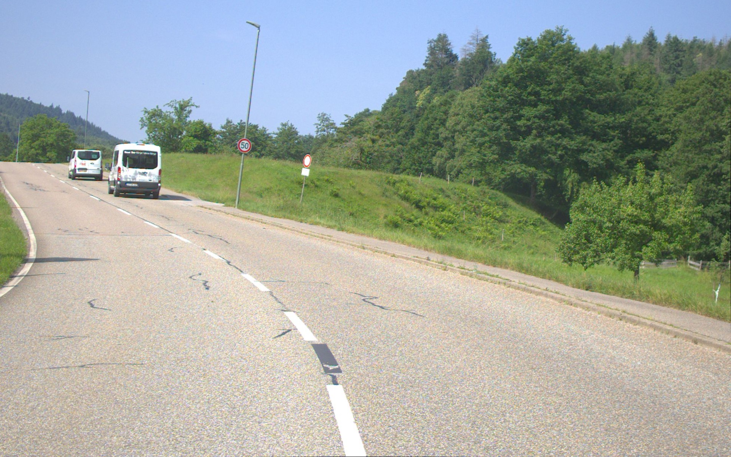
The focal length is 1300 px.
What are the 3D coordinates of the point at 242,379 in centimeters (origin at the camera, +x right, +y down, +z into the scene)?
(-100, 129, 1087)

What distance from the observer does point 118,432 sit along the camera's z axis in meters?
8.58

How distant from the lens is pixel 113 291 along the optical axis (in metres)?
19.0

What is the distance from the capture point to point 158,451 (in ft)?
25.9

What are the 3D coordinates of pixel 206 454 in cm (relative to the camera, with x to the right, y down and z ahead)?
(-94, 138, 784)

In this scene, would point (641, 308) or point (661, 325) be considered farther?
point (641, 308)

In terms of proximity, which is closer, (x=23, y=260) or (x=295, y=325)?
(x=295, y=325)

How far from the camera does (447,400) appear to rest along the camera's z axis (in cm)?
996

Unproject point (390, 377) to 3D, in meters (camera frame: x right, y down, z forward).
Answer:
(0.23, 1.29, 11.01)

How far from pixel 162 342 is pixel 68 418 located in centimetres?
440

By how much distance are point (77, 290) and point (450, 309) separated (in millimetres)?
5755

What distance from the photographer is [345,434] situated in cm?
854

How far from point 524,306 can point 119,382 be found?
8088mm

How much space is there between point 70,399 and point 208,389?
111 centimetres

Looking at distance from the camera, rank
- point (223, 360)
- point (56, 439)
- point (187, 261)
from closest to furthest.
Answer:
point (56, 439) → point (223, 360) → point (187, 261)

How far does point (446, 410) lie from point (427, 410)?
14 centimetres

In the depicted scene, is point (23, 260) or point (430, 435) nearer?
point (430, 435)

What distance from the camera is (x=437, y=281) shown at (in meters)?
21.6

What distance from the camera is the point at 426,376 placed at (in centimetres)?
1113

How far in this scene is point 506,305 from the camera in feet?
57.8

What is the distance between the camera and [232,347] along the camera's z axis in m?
13.0

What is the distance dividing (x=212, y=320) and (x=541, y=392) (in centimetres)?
611

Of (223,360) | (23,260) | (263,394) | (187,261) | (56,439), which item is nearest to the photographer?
(56,439)
